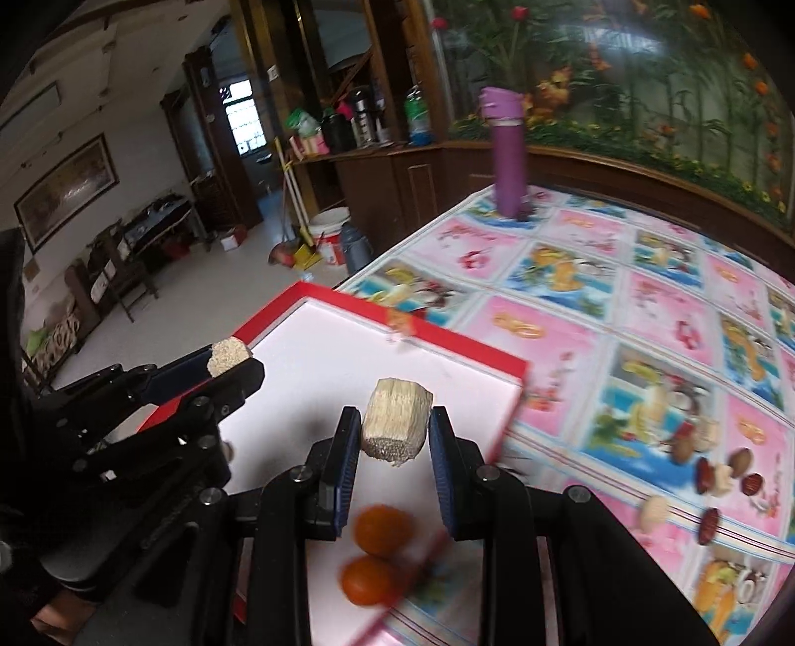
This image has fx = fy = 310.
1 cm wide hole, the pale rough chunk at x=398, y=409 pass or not No.
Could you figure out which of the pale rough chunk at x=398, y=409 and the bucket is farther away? Depth comparison of the pale rough chunk at x=398, y=409 and the bucket: the farther is the bucket.
